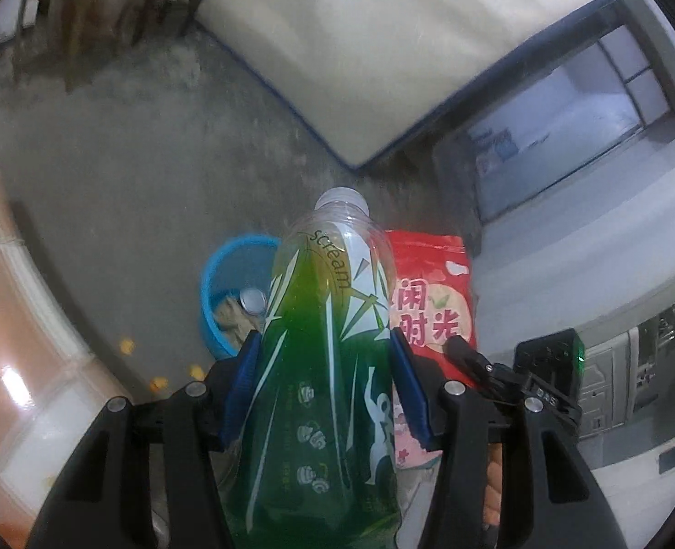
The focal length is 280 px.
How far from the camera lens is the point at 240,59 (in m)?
1.02

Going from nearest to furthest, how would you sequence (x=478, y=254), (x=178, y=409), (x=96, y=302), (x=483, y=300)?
(x=178, y=409) → (x=96, y=302) → (x=483, y=300) → (x=478, y=254)

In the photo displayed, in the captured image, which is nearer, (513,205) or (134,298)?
(134,298)

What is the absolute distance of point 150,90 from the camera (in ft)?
2.22

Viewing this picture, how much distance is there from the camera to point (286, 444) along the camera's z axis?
0.08m

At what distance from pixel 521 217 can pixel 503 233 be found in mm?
220

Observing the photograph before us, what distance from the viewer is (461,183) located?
7.974 ft

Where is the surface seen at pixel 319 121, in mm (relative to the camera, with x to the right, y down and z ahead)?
(-74, -666, 1102)

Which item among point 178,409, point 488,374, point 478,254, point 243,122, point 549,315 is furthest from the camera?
point 478,254

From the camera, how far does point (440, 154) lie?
234.4cm

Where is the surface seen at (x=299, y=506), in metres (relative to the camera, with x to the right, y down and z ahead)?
(-0.010, 0.070, 0.063)

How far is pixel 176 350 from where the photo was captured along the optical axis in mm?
529

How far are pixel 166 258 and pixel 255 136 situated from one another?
23.10 inches

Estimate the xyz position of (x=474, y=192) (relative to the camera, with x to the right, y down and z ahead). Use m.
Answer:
(1.463, -0.853, 2.652)

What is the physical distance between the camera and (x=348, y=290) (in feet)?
0.37

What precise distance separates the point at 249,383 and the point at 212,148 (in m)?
0.90

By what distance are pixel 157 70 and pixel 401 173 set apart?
54.50 inches

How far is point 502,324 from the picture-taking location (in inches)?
50.85

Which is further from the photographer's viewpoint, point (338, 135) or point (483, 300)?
point (483, 300)

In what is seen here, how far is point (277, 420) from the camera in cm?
8.6

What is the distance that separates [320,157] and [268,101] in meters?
0.36

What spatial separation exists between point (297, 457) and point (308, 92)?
128.2cm

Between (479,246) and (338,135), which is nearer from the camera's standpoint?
(338,135)
